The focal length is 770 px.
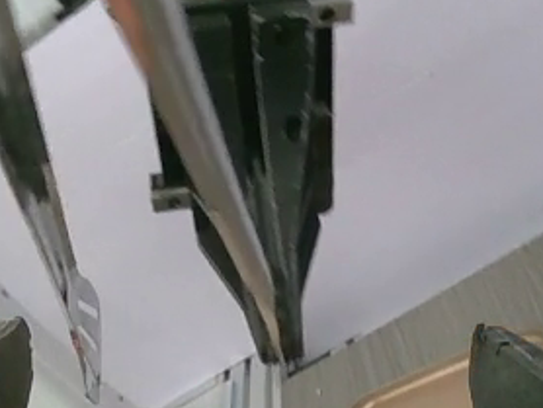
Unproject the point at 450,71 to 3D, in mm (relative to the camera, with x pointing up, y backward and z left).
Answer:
(124, -730, -168)

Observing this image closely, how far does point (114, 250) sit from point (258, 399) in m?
0.219

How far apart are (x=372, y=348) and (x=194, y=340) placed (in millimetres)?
221

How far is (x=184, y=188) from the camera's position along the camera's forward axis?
12.79 inches

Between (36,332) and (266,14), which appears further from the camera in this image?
(36,332)

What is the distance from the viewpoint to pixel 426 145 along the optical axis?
0.761 m

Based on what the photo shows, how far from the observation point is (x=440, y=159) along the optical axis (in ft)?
2.514

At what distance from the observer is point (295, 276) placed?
0.275 m

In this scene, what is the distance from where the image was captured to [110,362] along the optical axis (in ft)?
2.857

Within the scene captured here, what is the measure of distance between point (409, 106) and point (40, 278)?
430 mm

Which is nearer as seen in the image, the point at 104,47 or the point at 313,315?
the point at 104,47

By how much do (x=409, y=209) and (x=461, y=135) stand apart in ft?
0.302

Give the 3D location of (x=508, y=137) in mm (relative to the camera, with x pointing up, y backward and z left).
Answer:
(64, -756, -232)

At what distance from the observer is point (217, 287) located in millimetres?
831

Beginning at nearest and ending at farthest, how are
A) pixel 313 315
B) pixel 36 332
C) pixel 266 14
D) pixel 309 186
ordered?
1. pixel 266 14
2. pixel 309 186
3. pixel 36 332
4. pixel 313 315

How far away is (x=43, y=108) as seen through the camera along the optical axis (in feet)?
2.459

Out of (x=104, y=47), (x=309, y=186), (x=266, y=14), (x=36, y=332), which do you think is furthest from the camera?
(x=104, y=47)

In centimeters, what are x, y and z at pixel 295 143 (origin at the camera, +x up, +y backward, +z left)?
(2.2, -27.9, -0.9)

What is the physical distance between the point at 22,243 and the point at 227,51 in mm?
606

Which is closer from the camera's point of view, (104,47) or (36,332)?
(36,332)

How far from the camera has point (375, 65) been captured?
72.8 cm

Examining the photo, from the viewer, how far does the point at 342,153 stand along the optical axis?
0.765m

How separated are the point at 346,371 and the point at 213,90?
1.674 ft
